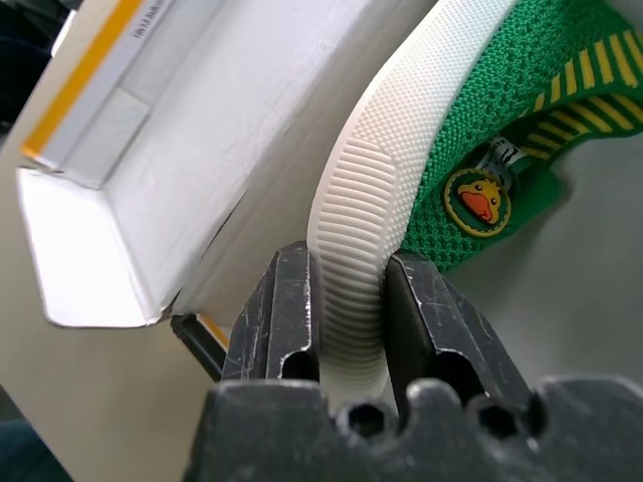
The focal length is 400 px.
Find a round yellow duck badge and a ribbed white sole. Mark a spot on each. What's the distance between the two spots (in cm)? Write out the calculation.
Round yellow duck badge: pixel (478, 205), depth ≈ 13.5 cm
Ribbed white sole: pixel (369, 183), depth ≈ 8.8 cm
Offset in the image plane ≈ 4.4 cm
Depth offset = 13.5 - 8.8 = 4.7 cm
Total distance = √(offset in the image plane² + depth offset²) = √(4.4² + 4.7²) = 6.4 cm
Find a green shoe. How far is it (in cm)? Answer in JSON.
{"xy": [496, 85], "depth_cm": 11.1}
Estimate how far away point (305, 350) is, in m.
0.06
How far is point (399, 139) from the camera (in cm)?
9.1
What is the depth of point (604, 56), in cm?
11.6
